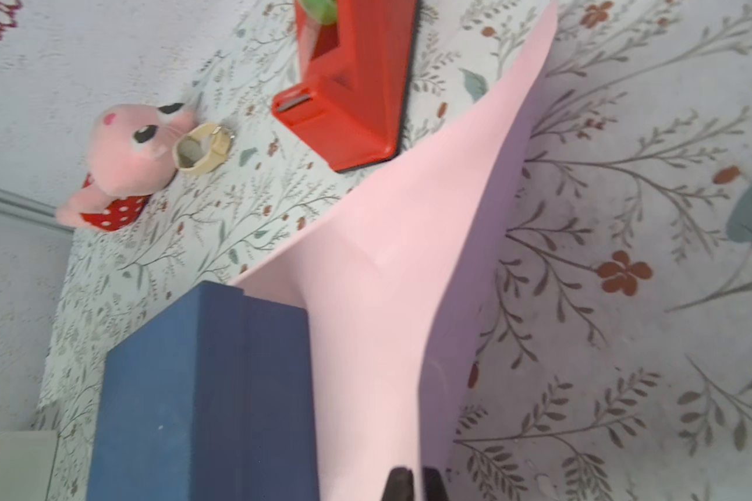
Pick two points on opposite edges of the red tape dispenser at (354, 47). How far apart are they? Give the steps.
True size ≈ 7.3 cm
Opposite edges: (298, 41), (410, 54)
Apparent size = √((410 − 298)² + (54 − 41)²) = 113 px
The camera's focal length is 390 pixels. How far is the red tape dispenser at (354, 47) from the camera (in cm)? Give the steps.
Depth = focal length × true size ÷ apparent size = 390 × 7.3 ÷ 113 = 25.2 cm
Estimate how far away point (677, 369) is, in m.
0.14
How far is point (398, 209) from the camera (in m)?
0.24
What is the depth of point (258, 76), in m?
0.42
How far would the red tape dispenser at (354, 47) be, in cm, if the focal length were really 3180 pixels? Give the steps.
Depth = focal length × true size ÷ apparent size = 3180 × 7.3 ÷ 113 = 205.4 cm
